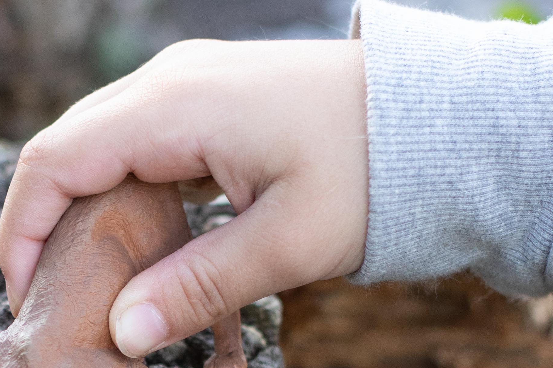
Report the depth value at the toy mountain lion figurine seen at [76, 364]. No need to be exact. Answer: 30 cm
